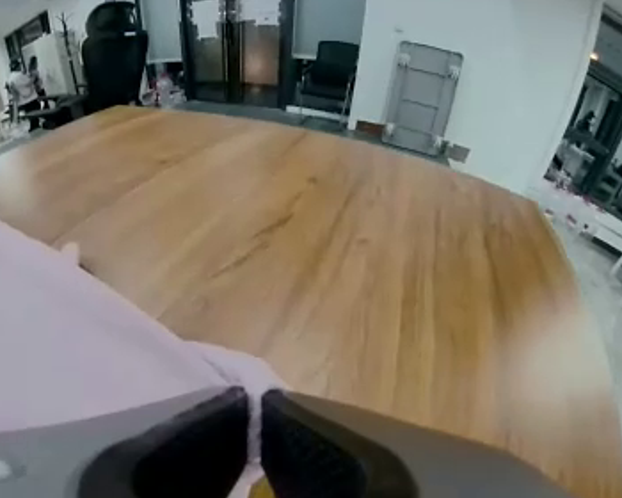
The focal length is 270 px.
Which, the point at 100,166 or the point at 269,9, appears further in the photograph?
the point at 269,9

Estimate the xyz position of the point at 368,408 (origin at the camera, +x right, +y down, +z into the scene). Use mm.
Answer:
(35, 88, 138)

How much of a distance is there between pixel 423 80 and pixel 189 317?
3.275 m

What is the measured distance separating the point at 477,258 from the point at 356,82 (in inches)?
127.29

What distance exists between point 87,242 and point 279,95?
3864 millimetres

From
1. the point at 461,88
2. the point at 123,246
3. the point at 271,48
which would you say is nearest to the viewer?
the point at 123,246

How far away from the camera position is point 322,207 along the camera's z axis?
0.923 feet

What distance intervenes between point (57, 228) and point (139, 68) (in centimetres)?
148.9

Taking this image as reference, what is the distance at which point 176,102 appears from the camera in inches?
140.46

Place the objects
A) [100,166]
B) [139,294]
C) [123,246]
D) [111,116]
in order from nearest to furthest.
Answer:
[139,294]
[123,246]
[100,166]
[111,116]

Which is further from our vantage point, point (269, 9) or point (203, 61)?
point (203, 61)

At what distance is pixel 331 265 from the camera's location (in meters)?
0.218

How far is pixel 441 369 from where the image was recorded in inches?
6.42

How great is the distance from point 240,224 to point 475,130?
3396 millimetres

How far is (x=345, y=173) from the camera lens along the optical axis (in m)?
0.354

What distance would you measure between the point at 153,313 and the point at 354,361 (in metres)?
0.133

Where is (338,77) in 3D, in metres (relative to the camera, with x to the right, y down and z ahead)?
(0.381, -1.989, 2.884)

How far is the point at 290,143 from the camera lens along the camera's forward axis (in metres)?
0.418

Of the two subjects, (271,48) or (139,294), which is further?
(271,48)

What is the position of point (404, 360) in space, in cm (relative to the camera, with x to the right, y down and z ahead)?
(6.1, 7.0, 16.4)

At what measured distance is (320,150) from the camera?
409 mm

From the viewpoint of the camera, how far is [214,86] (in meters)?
3.577

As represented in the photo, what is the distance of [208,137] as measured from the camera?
1.337ft
